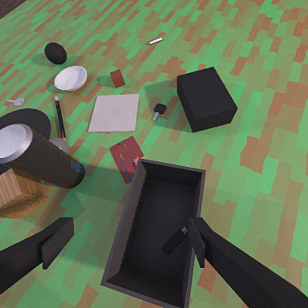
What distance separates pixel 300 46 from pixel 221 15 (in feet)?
0.754

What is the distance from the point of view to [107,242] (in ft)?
0.853

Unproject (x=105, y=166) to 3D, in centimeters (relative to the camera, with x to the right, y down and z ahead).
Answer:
(-9.1, 2.4, 31.7)

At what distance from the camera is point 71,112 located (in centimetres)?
38.7

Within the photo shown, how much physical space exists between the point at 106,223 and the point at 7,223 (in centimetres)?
17.9

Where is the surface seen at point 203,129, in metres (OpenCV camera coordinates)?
(0.097, -0.047, 0.319)

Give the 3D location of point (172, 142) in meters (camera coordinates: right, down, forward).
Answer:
(0.037, -0.022, 0.320)

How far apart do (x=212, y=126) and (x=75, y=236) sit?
304mm

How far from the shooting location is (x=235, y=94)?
0.348 meters

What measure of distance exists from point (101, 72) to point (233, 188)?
0.411m

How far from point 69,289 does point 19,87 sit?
48.5cm

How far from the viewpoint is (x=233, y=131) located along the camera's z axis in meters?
0.313

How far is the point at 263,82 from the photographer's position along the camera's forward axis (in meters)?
0.353

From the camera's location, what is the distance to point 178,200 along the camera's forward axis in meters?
0.270

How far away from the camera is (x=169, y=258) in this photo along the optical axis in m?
0.237

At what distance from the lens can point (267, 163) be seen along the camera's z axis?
27.9 centimetres

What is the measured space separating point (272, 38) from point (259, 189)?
0.395 meters

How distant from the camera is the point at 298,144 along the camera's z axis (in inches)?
11.23
